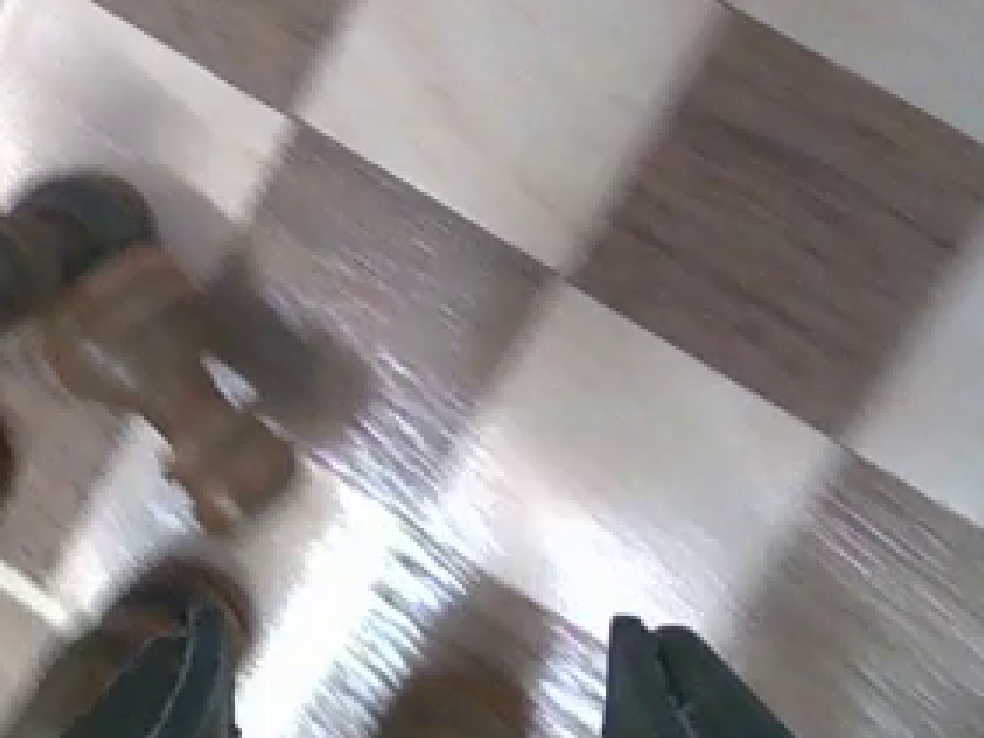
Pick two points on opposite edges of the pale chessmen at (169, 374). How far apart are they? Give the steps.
Actual size ≈ 2.7 cm
Endpoints: (77, 282), (283, 487)
Size in the image = √((283 − 77)² + (487 − 282)²) = 291 px
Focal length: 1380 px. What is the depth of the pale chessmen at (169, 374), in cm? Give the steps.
Distance from the camera = focal length × actual size ÷ size in the image = 1380 × 2.7 ÷ 291 = 12.8 cm
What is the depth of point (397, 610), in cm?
14.1
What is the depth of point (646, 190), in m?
0.130
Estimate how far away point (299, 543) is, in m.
0.143
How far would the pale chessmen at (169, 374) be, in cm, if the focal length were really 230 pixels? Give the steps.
Distance from the camera = focal length × actual size ÷ size in the image = 230 × 2.7 ÷ 291 = 2.1 cm
